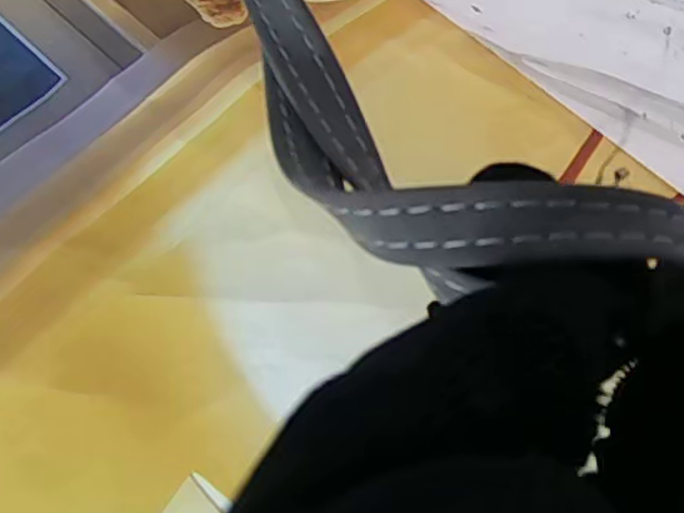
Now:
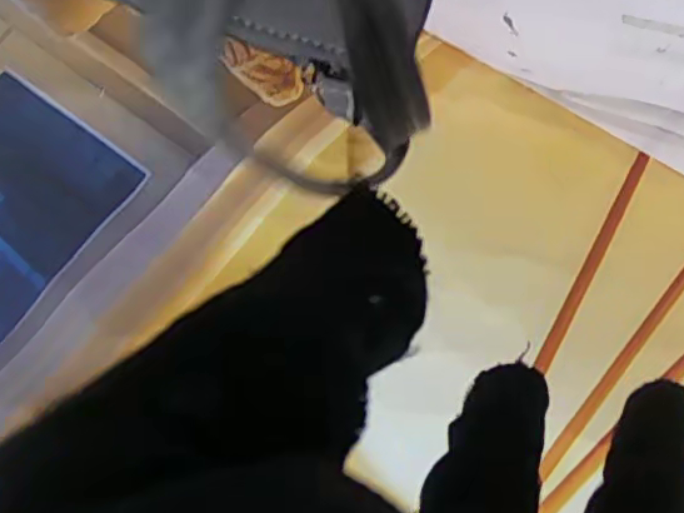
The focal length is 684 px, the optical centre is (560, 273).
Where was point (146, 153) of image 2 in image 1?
[65, 56]
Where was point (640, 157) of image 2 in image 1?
[593, 134]
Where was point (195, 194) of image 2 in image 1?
[115, 108]
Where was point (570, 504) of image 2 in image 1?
hidden
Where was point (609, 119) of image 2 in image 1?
[566, 90]
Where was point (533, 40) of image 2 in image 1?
out of view
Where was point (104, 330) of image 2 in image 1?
out of view
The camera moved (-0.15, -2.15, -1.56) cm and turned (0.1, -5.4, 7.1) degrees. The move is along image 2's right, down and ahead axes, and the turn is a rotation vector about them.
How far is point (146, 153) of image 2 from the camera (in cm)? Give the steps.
Same point in image 1: (65, 56)
Lens distortion: small
Without the rotation = (65, 56) rotated by (-0.1, 5.4, -7.1) degrees = (136, 126)
Disparity in y = 126 - 153 = -27 px
Pixels from centre = 126 - 273 = -147 px
Depth = (focal length * move down - pixels from centre * move ahead) / disparity = (684 * (-2.15) - (-147) * (-1.56)) / (-27) = (-1470.6 - 229.32) / (-27) = -1699.92 / (-27) = 63.0 cm
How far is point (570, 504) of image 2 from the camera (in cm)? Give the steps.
Same point in image 1: hidden, so can't triangulate
Depth ≈ 49.6 cm
